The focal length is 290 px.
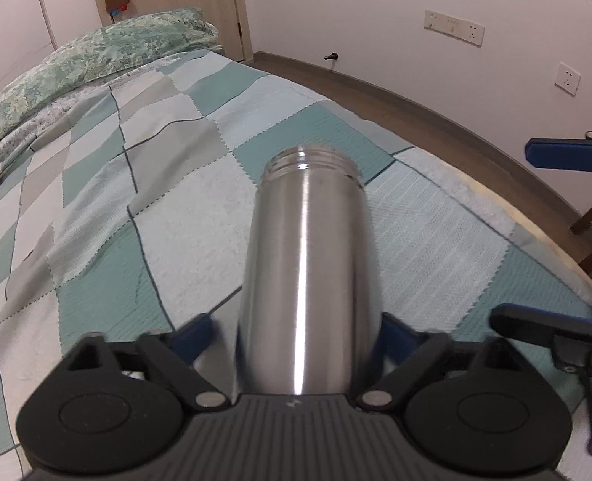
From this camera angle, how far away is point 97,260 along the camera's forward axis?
0.183m

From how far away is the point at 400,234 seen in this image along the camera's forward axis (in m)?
0.163

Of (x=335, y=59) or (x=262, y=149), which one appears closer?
(x=262, y=149)

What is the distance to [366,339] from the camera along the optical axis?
101 millimetres

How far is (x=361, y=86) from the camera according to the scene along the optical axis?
1.256 m

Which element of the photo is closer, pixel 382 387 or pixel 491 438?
pixel 491 438

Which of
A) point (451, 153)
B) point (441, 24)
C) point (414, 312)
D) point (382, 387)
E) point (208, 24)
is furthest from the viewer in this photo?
point (451, 153)

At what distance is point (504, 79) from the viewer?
683mm

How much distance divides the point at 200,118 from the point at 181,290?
0.187 m

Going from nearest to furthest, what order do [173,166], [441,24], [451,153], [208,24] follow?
[173,166] → [208,24] → [441,24] → [451,153]

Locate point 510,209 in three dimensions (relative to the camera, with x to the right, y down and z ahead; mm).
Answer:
(180, -27, 188)

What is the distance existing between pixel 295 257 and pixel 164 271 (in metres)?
0.107

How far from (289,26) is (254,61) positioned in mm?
497

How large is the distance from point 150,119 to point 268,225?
0.858 feet

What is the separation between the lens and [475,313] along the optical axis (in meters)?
0.128

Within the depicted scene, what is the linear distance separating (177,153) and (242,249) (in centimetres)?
12.0

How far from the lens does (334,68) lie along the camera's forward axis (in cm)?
132.6

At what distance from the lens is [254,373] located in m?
0.093

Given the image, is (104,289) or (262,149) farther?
(262,149)

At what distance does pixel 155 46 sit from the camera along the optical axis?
0.464 meters

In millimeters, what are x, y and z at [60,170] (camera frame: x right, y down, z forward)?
(-315, -96, 276)

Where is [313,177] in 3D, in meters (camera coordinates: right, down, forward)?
(0.008, -0.030, 0.132)

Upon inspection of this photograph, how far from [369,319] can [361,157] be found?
13.6 cm
